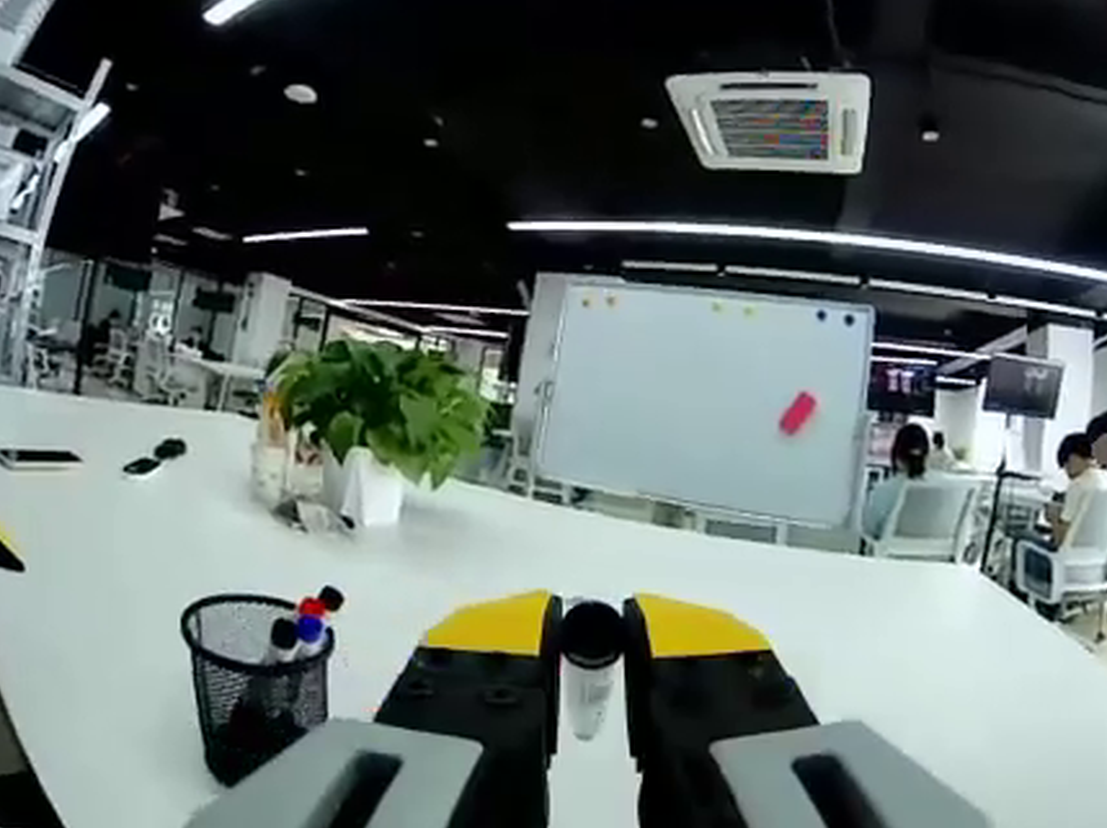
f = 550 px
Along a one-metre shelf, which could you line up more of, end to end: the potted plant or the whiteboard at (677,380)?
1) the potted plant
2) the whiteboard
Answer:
1)
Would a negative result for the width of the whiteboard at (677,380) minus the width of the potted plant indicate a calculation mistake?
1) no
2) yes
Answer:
2)
